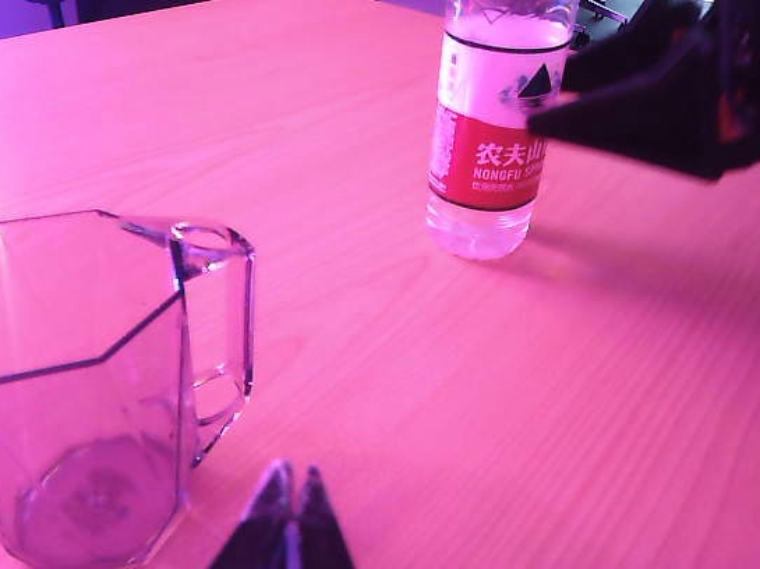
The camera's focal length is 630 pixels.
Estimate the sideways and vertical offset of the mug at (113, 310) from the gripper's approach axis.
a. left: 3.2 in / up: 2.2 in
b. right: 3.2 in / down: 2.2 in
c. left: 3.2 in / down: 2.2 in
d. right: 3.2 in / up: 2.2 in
c.
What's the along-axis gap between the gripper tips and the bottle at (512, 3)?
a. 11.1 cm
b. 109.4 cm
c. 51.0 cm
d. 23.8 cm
d.
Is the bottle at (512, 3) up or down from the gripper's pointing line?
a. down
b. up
b.
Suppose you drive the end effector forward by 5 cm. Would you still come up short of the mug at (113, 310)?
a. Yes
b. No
a.
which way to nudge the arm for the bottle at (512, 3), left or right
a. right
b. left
a.
